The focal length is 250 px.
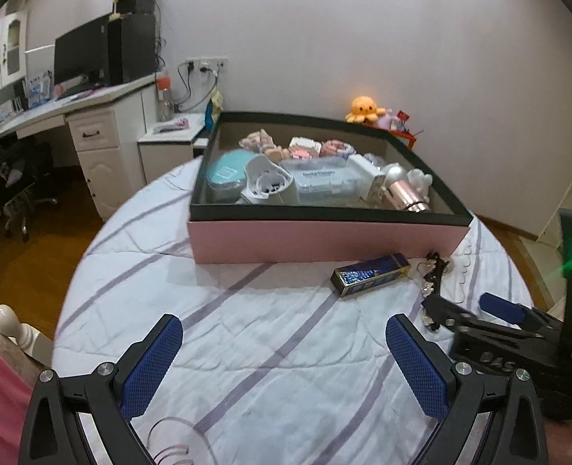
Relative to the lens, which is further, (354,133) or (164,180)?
(354,133)

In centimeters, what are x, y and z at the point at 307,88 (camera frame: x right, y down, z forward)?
(11.8, -79.0, 118.0)

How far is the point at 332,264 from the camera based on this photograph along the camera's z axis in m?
0.22

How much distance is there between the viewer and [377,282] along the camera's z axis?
20.1 cm

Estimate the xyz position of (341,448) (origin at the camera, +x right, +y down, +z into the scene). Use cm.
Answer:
(3.5, 13.0, 10.3)

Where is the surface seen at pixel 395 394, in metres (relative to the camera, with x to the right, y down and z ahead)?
(0.078, 0.112, 0.132)

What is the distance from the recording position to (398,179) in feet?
0.89

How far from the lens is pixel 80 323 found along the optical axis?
5.15 inches

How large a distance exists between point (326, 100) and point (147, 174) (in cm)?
104.8

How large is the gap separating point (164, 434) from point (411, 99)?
162.0 cm

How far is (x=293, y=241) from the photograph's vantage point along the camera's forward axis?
0.19 meters

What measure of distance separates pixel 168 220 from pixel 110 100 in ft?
3.03

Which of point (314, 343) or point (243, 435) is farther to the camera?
point (314, 343)

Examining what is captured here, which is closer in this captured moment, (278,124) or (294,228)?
(294,228)

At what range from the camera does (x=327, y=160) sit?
0.28 metres

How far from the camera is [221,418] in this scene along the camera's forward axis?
0.363 ft

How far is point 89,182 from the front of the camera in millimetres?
954

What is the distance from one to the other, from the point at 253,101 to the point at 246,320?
1.34m

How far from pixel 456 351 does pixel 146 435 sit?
189 mm

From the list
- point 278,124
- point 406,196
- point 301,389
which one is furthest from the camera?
point 278,124

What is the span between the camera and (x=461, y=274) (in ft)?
0.74

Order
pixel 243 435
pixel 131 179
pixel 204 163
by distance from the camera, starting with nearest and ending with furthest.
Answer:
pixel 243 435 → pixel 204 163 → pixel 131 179

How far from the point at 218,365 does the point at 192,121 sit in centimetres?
129.5
